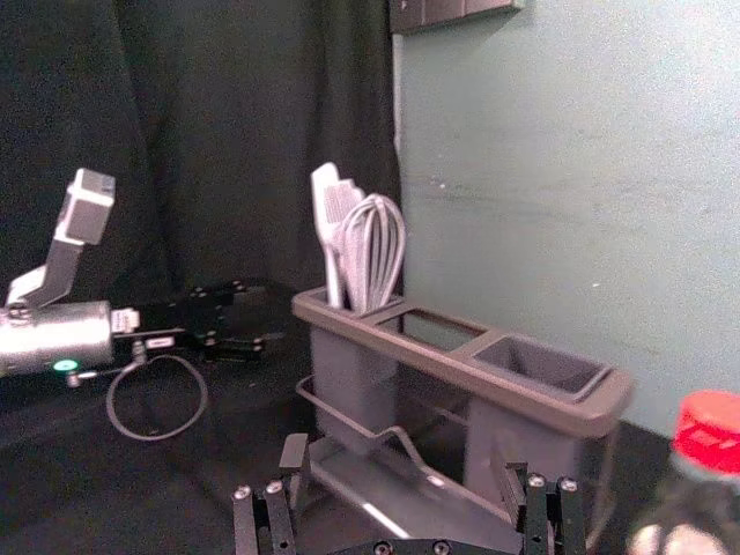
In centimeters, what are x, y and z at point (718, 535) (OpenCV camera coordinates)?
(15.3, 11.3, 19.9)

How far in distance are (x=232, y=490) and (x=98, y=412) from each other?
20.5cm

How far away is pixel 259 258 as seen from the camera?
932mm

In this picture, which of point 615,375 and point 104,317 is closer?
point 615,375

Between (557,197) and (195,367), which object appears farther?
(557,197)

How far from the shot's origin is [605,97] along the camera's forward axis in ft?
2.176

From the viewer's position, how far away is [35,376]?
54.9cm

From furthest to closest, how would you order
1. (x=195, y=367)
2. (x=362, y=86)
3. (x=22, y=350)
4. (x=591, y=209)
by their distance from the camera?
(x=362, y=86)
(x=591, y=209)
(x=195, y=367)
(x=22, y=350)

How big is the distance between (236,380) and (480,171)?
1.871 ft

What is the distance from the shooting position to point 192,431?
0.452 m

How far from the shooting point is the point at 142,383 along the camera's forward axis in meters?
0.534

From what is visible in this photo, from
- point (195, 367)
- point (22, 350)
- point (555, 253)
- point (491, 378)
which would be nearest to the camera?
point (491, 378)

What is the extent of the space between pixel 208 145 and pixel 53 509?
2.046 ft

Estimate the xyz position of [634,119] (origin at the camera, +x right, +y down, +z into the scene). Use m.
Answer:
(0.377, -0.227, 0.643)

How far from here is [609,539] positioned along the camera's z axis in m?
0.336

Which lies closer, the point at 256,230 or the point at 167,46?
the point at 167,46

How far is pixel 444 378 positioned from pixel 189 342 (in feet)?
0.874

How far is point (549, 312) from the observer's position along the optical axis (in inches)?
31.79

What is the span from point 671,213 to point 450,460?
48.9cm

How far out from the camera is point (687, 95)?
59.4 centimetres

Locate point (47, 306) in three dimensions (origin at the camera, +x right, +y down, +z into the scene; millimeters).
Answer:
(-278, 25, 390)

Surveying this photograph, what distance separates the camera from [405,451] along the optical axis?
1.350ft
